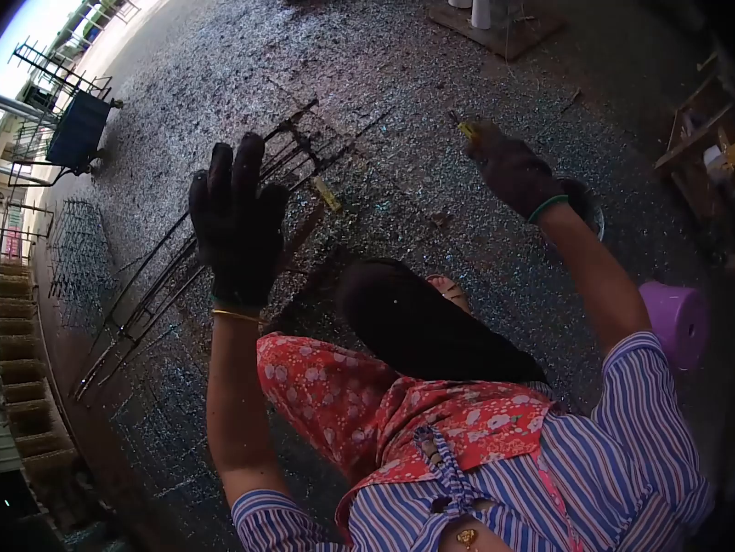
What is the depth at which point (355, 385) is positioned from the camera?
0.450 meters

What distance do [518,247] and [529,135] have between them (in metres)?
0.390

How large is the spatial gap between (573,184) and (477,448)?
0.769m

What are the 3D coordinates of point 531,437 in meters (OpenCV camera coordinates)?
(0.131, 0.128, 0.169)

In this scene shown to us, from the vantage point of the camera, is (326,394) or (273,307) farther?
(273,307)

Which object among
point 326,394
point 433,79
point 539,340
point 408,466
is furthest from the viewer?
point 433,79

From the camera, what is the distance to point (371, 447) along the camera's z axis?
0.385m

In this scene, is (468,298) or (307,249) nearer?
(468,298)

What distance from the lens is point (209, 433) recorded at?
23.8 cm

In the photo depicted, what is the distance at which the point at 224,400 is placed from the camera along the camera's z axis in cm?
24.4

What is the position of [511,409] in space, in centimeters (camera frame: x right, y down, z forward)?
(13.1, 12.0, 21.1)

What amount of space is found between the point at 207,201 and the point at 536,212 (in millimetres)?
334

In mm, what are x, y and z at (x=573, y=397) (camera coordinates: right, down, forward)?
(659, 384, 657)

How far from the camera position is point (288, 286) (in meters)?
0.847

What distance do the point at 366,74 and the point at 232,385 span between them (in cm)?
106.1

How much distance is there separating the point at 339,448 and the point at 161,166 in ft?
4.900

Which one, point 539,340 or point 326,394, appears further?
point 539,340

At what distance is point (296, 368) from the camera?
42.6 cm

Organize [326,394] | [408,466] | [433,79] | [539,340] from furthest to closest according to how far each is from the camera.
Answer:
[433,79] → [539,340] → [326,394] → [408,466]

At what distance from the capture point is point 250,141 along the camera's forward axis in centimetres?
22.2

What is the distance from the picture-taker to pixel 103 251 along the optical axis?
111.8 centimetres

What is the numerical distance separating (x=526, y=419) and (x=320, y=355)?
33.2cm

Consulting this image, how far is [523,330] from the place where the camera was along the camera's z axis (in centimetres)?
70.7
